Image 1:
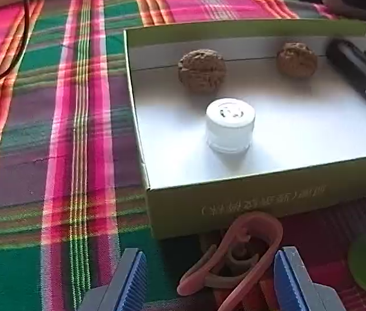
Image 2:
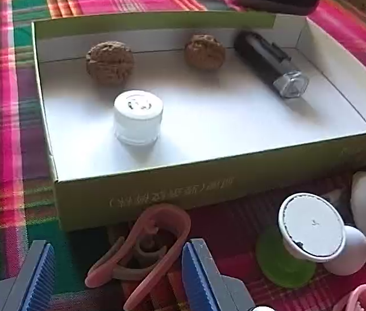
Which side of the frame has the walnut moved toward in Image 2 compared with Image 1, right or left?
Left

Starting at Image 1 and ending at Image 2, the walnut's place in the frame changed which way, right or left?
Left

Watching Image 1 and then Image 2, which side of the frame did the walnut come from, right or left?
Right

